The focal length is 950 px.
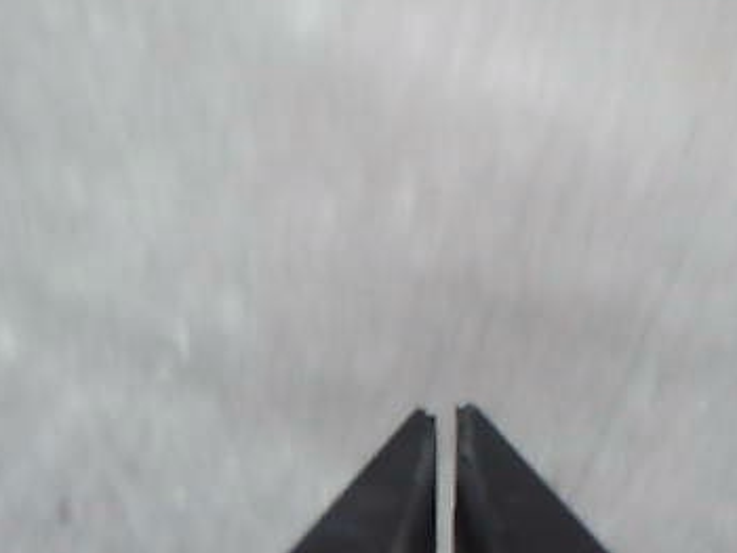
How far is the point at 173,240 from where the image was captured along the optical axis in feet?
1.05

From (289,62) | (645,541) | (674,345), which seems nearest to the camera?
(645,541)

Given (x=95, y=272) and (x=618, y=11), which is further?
(x=618, y=11)

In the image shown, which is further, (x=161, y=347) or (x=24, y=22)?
(x=24, y=22)

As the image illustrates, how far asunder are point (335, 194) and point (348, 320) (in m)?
0.04

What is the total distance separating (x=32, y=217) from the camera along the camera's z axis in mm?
321

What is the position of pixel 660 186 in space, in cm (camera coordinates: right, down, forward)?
(10.4, -3.2, 33.1)

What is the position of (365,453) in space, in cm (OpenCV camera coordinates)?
(-0.1, 5.4, 29.8)

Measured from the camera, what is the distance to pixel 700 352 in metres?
0.31

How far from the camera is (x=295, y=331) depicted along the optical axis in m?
0.31

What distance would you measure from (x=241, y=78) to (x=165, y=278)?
7.8 centimetres

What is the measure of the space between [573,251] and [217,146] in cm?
12.8

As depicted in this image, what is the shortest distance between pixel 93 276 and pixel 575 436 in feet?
0.53

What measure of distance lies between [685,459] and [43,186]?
0.23 meters

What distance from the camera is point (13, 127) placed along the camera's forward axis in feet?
1.09

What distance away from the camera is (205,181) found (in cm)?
32.7

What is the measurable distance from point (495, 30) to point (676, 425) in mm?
157

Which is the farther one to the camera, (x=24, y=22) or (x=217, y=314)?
(x=24, y=22)

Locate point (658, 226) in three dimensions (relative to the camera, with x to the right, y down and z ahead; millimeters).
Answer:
(101, -17, 326)

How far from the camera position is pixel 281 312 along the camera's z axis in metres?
0.31

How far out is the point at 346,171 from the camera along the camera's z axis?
0.33 m

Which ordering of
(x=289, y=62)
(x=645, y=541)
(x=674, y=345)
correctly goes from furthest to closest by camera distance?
(x=289, y=62) > (x=674, y=345) > (x=645, y=541)

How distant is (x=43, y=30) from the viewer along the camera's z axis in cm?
34.5
